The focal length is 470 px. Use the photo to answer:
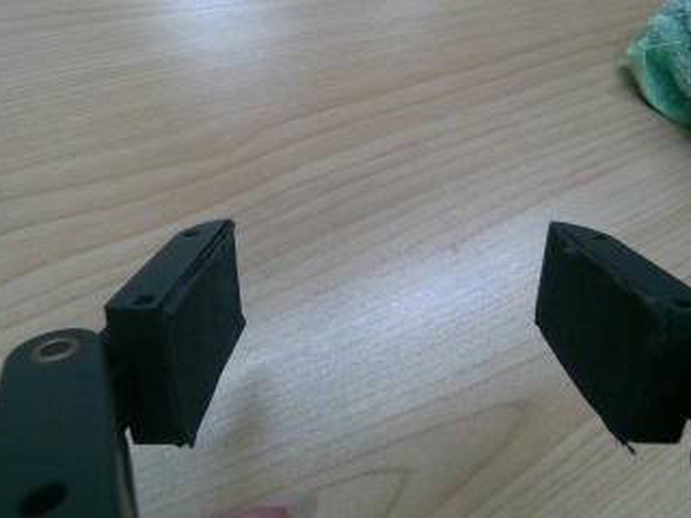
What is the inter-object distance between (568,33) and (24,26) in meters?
0.250

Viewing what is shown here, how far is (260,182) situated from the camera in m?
0.167

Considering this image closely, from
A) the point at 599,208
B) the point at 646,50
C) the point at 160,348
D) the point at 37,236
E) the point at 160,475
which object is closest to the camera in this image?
the point at 160,348

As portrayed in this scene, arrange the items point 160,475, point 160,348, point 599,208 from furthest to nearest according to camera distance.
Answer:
point 599,208, point 160,475, point 160,348

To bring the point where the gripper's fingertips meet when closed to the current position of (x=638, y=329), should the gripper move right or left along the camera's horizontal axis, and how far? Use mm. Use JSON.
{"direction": "right", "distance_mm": 38}

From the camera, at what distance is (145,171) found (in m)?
0.165

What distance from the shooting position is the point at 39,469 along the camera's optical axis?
5.1 cm

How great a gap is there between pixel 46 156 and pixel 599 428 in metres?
0.199

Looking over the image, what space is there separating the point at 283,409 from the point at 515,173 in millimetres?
122

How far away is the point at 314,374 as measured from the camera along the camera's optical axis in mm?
134

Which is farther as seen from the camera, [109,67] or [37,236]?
[109,67]

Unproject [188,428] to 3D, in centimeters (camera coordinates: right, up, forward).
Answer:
(-2.6, -2.8, 7.7)

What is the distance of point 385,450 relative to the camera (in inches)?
4.90

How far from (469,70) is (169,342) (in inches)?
7.43

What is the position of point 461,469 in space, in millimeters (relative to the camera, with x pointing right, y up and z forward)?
(31, -56, 123)

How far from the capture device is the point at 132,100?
0.183 meters

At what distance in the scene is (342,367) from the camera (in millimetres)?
135

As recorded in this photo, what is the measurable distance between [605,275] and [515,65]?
0.167m

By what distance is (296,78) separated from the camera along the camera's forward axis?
7.75 inches

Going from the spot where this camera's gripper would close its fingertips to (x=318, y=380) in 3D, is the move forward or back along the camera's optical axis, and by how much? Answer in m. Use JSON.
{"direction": "forward", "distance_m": 0.025}

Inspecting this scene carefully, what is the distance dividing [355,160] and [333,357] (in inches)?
3.02

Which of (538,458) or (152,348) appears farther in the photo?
(538,458)

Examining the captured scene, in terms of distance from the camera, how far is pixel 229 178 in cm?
16.7

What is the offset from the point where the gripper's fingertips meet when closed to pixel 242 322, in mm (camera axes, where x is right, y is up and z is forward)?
(-32, -19, 3)

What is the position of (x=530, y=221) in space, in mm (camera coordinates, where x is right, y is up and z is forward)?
(67, 14, 168)

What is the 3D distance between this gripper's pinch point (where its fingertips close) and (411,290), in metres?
0.047
